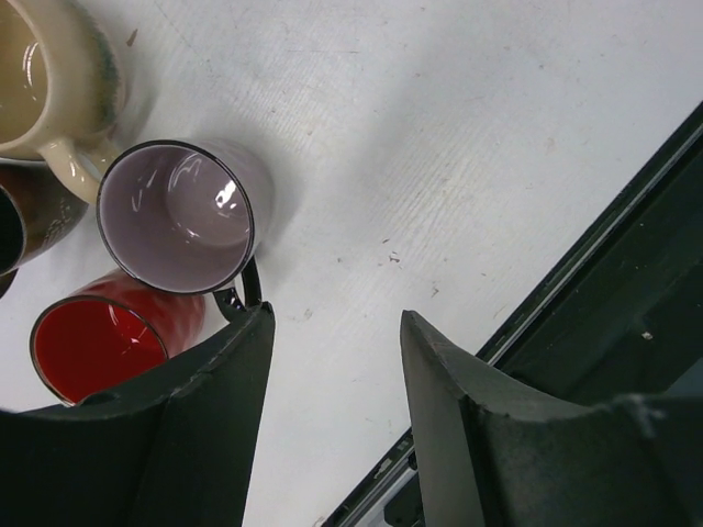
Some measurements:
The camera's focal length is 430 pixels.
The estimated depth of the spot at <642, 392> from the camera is 37.3 cm.
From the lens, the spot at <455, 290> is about 34.6 cm away.
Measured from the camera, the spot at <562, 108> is 29.9 cm away.
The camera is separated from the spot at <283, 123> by 30.4 cm.
